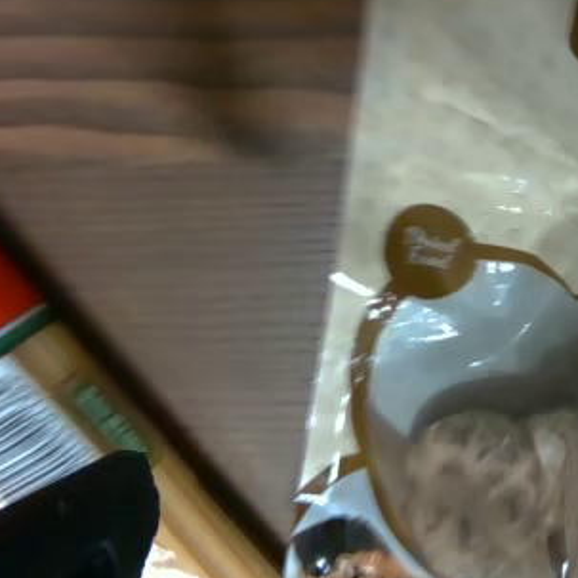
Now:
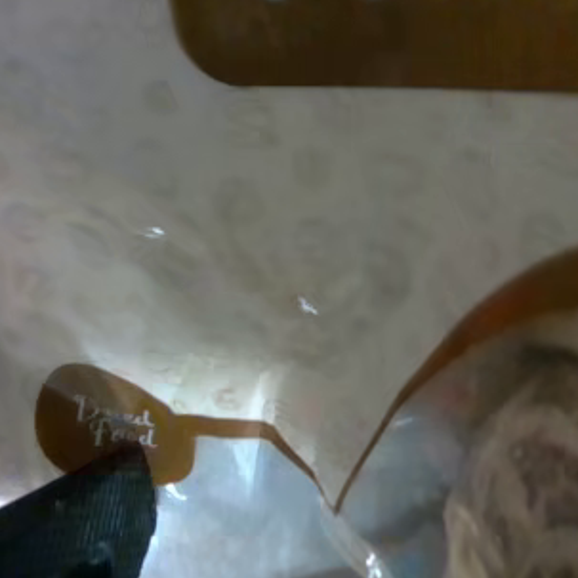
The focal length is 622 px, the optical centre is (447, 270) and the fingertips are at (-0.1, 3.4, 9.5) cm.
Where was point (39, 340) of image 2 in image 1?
[411, 185]
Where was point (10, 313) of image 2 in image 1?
[402, 166]
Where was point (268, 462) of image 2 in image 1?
[521, 278]
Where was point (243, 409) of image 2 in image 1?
[520, 242]
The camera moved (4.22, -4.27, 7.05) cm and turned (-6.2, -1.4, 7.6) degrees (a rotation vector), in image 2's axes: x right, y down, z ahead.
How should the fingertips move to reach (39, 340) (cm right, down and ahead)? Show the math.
Match in image 1: (411, 185)
Lens distortion: small
Corrected for the turn = (411, 185) rotated by (6.2, 1.4, -7.6) degrees = (410, 120)
Disparity in x = 410 − 39 = 371 px
Pixels from centre = 410 − 447 = -37 px
Depth = (focal length × move right − pixels from centre × move ahead) / disparity = (622 × 4.22 − (-37) × 7.05) / 371 = (2624.84 − (-260.85)) / 371 = 2885.69 / 371 = 7.8 cm
Right of the camera = (x − centre x) × depth / focal length = (39 − 447) × 7.8 / 622 = -5.1 cm
Down from the camera = (y − centre y) × depth / focal length = (340 − 270) × 7.8 / 622 = 0.9 cm
From the fingertips = (right, down, depth) − fingertips = (-5.1, 0.9, 7.8) − (-0.1, 3.4, 9.5) = (-5.0, -2.5, -1.7) cm
Between the fingers? no
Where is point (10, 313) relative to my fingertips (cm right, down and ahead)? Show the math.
Match in image 1: (402, 166)
Lens distortion: small
Corrected for the turn = (402, 166) rotated by (6.2, 1.4, -7.6) degrees = (398, 102)
Disparity in x = 398 − 10 = 388 px
Pixels from centre = 398 − 447 = -49 px
Depth = (focal length × move right − pixels from centre × move ahead) / disparity = (622 × 4.22 − (-49) × 7.05) / 388 = (2624.84 − (-345.45)) / 388 = 2970.29 / 388 = 7.7 cm
Right of the camera = (x − centre x) × depth / focal length = (10 − 447) × 7.7 / 622 = -5.4 cm
Down from the camera = (y − centre y) × depth / focal length = (313 − 270) × 7.7 / 622 = 0.5 cm
From the fingertips = (right, down, depth) − fingertips = (-5.4, 0.5, 7.7) − (-0.1, 3.4, 9.5) = (-5.3, -2.9, -1.8) cm
Between the fingers? no
